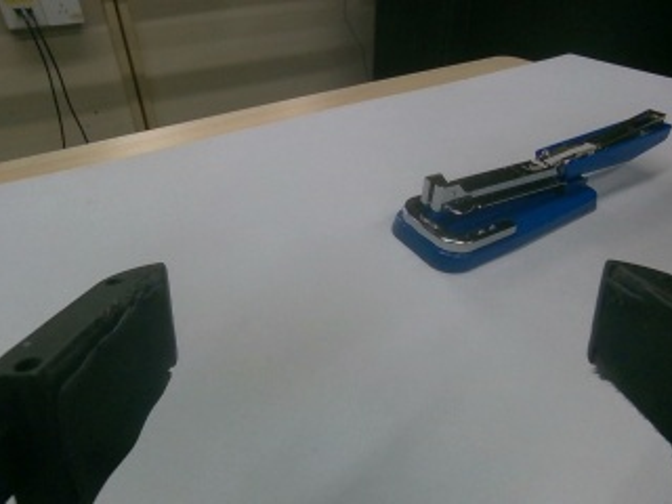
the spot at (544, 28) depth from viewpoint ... 1003 mm
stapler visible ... Yes
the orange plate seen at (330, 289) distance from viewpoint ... Orange plate not visible
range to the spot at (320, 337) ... 207 mm
